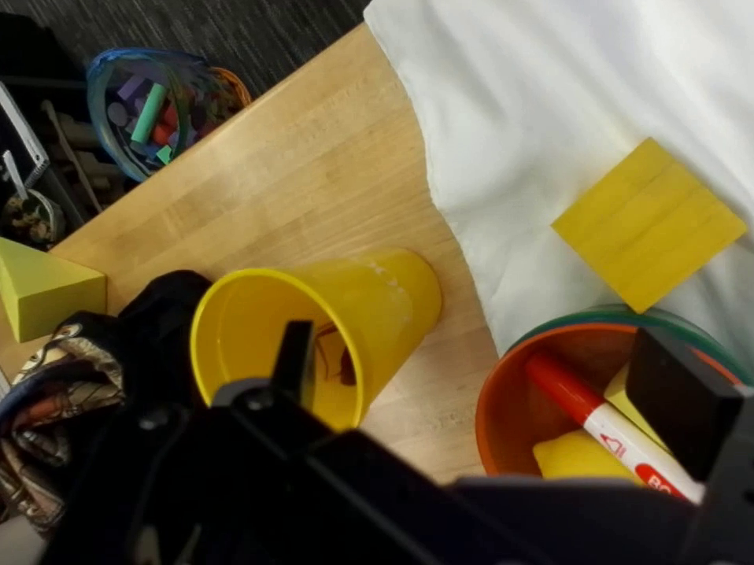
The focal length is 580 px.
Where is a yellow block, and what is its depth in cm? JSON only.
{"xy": [649, 224], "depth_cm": 22.5}
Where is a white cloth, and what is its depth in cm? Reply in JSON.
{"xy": [535, 103], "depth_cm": 27.8}
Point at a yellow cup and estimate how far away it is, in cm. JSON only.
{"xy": [382, 315], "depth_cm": 25.0}
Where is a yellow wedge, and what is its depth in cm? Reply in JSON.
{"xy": [51, 299], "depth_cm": 42.0}
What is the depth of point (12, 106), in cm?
125.4
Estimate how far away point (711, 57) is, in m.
0.24
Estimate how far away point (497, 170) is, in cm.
29.2
